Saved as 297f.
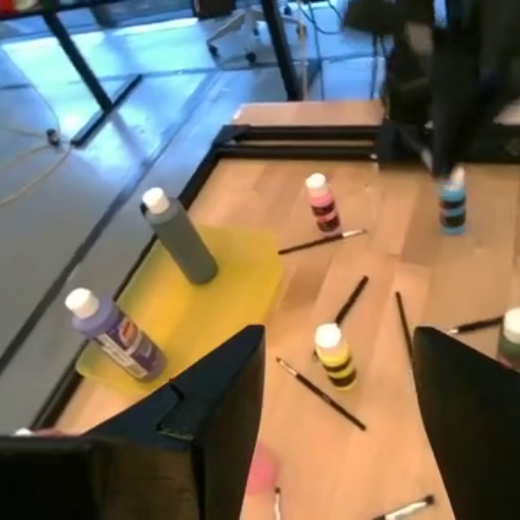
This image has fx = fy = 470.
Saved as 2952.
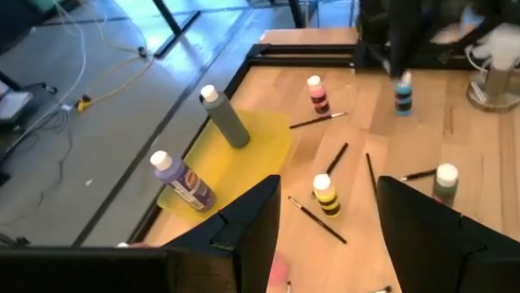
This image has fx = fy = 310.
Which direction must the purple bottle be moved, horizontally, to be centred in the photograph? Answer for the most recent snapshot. right
